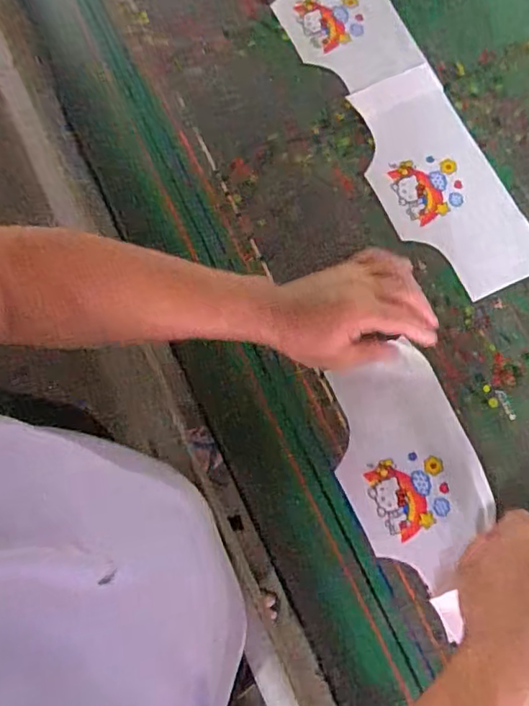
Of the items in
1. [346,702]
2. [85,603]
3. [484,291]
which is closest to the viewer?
[85,603]

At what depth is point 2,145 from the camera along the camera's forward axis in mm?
1699

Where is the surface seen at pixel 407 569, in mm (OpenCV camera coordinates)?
(139, 208, 530)

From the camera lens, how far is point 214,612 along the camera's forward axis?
16.84 inches

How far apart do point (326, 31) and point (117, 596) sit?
65.8 centimetres

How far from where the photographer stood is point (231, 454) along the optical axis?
592 mm

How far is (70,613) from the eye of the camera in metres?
0.311

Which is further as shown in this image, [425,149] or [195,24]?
[195,24]

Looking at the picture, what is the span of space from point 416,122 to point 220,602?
54.9 cm

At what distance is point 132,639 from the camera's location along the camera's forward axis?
1.115 ft

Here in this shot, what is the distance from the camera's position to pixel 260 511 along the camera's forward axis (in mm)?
585

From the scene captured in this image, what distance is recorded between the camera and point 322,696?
0.523 meters

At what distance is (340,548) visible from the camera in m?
0.556

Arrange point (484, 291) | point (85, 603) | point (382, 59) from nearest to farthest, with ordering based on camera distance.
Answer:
point (85, 603), point (484, 291), point (382, 59)

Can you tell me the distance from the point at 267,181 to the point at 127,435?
1.045 ft

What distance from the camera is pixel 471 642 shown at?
16.53 inches

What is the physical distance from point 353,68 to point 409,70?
0.217ft

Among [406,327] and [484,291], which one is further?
[484,291]

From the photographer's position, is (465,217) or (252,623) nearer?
(252,623)

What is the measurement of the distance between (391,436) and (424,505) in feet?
0.246

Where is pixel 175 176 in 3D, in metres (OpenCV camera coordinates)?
(-0.095, -0.194, 0.668)

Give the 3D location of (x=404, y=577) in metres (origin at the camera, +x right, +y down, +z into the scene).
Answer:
(0.135, 0.215, 0.528)

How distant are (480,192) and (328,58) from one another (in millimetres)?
240
